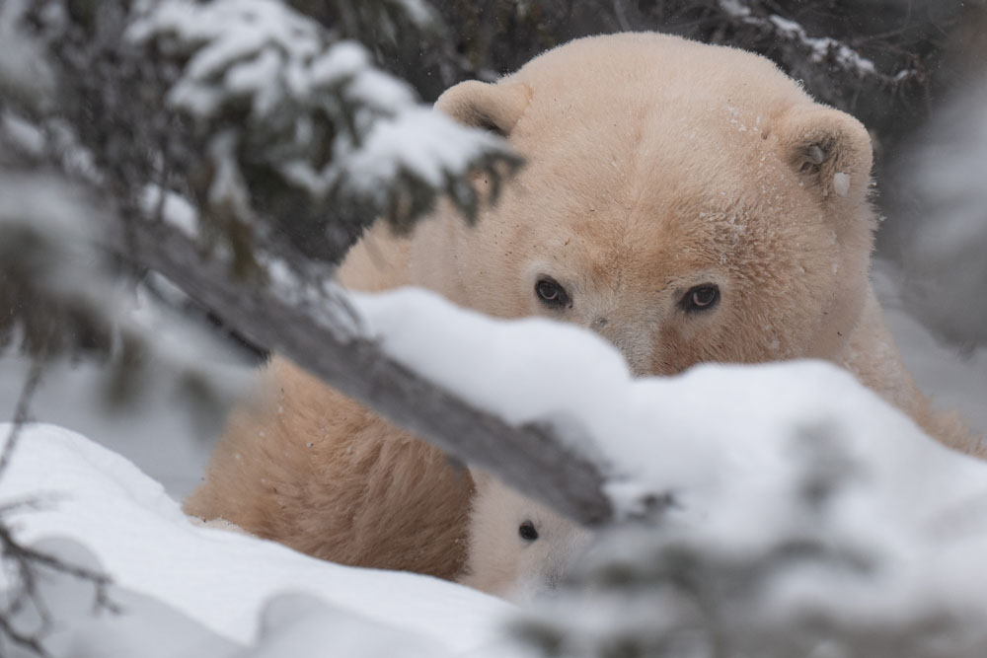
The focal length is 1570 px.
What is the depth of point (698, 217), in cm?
128.8
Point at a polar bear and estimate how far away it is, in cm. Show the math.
Position in the image: (606, 253)
Edges: (191, 513), (849, 116)
Span in pixels = sqrt((849 - 191)^2 + (513 - 116)^2) = 768 px
Actual span ≈ 66.1 cm
Distance from the camera = focal length * actual span / span in pixels = 1570 * 66.1 / 768 = 135.1 cm
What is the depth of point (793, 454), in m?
0.88
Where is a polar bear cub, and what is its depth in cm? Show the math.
Position in the image: (517, 543)
Edges: (473, 503), (560, 579)
Span in pixels = sqrt((560 - 473)^2 + (579 - 503)^2) = 116 px
Actual span ≈ 10.1 cm
Distance from the camera = focal length * actual span / span in pixels = 1570 * 10.1 / 116 = 136.7 cm
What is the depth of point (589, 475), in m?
0.88
